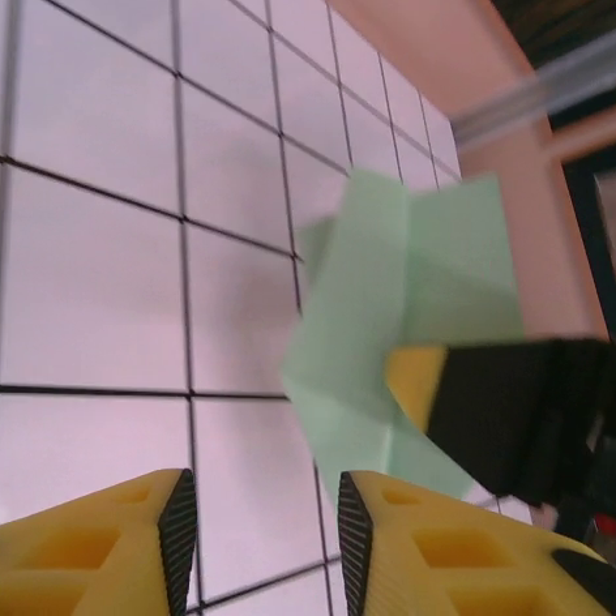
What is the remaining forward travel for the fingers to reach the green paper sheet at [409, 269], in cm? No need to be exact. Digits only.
15
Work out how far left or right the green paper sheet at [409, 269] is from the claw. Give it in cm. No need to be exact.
7 to the right
